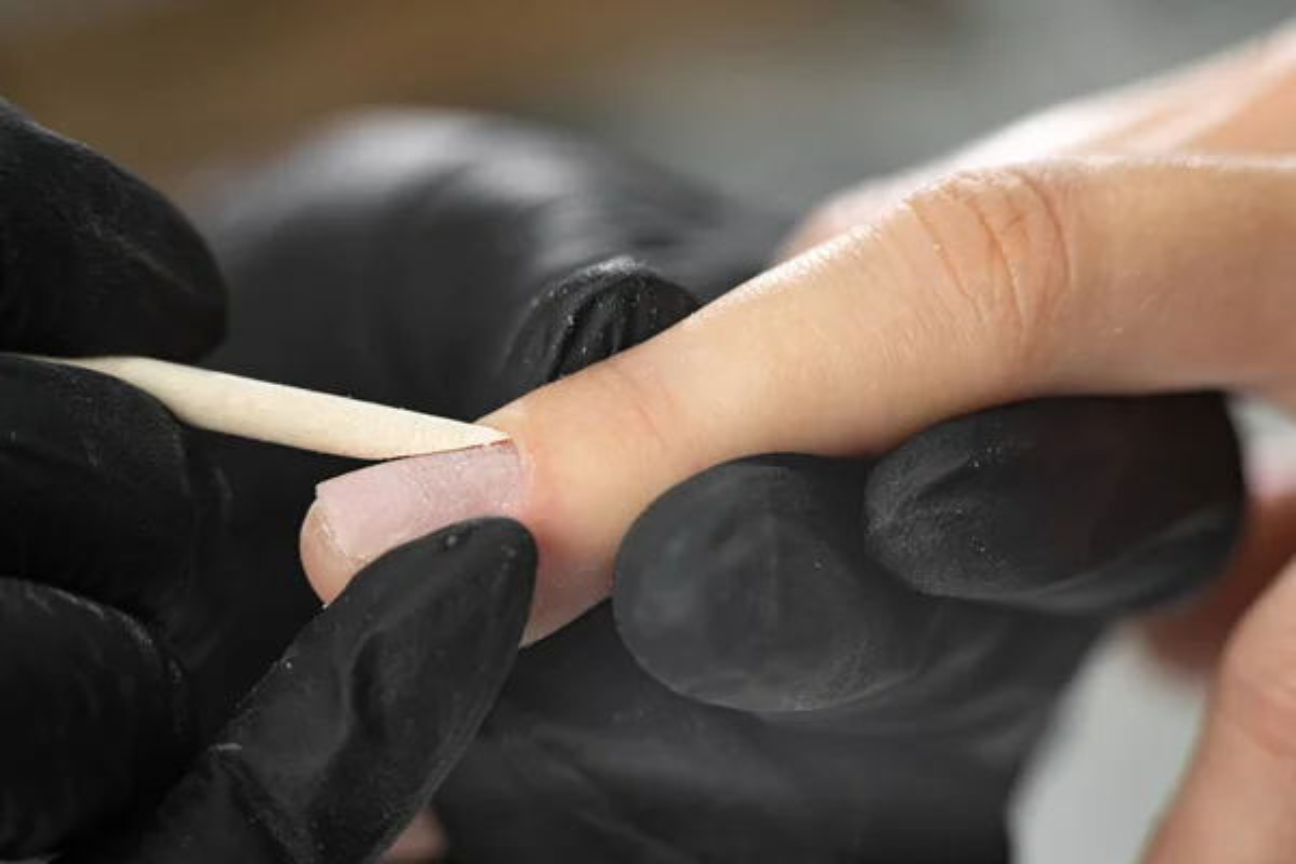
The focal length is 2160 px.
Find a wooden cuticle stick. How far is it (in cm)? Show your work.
Pixel: (288, 413)
Endpoints: (33, 357), (508, 439)
Apparent size = sqrt((508 - 33)^2 + (439 - 357)^2) = 482 px
True size: about 3.7 cm
Depth = focal length * true size / apparent size = 2160 * 3.7 / 482 = 16.6 cm
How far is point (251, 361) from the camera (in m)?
0.218
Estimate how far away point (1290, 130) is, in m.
0.214
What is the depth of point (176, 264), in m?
0.176
